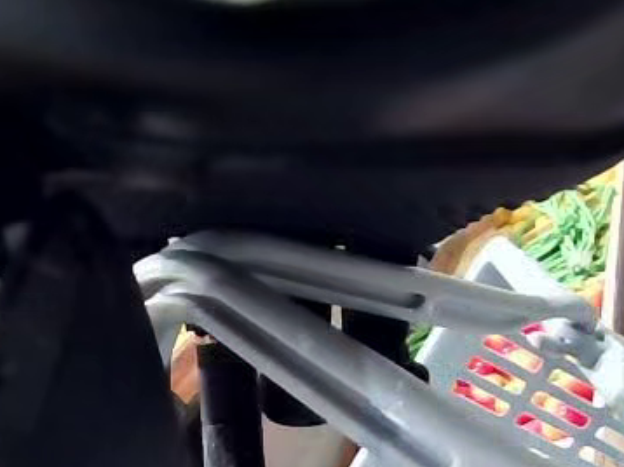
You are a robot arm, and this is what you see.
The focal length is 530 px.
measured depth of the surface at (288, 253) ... 8.0 cm
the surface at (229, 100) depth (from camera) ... 5.3 cm
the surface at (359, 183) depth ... 6.3 cm
